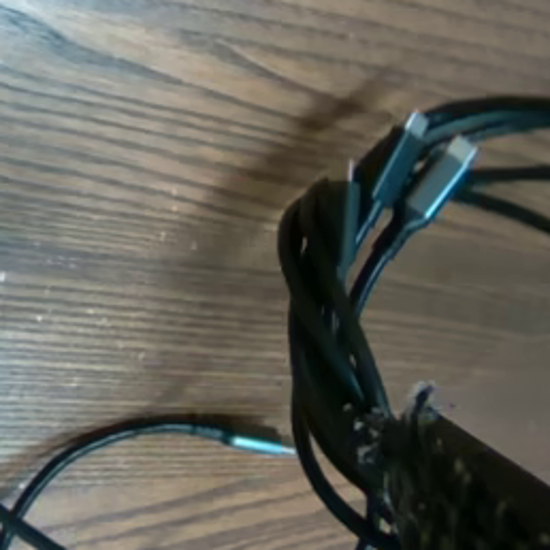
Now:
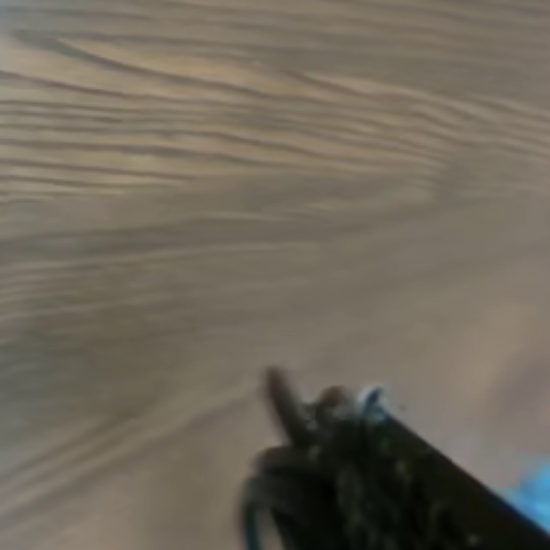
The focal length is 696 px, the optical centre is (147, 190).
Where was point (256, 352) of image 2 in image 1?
hidden
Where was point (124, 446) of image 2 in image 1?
[239, 519]
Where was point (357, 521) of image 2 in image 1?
on the gripper
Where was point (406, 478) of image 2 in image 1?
on the gripper
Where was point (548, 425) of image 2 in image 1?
out of view
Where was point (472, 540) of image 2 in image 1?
on the gripper
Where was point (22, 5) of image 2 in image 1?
[191, 3]
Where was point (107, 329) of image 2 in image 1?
[238, 382]
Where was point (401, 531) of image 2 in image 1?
on the gripper
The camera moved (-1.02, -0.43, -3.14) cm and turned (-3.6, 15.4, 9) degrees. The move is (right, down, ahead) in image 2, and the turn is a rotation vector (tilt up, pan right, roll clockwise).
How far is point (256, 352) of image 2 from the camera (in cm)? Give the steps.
Same point in image 1: hidden, so can't triangulate
Depth ≈ 37.7 cm
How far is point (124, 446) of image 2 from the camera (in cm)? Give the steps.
Same point in image 1: (239, 519)
Lens distortion: small
Without the rotation = (239, 519) rotated by (3.6, -15.4, -9) degrees = (97, 461)
Parallax in x = 97 - 124 = -27 px
Pixels from centre = 97 - 147 = -50 px
Depth = (focal length * move right - pixels from centre * move ahead) / parallax = (696 * (-1.02) - (-50) * (-3.14)) / (-27) = (-709.92 - 157) / (-27) = -866.92 / (-27) = 32.1 cm
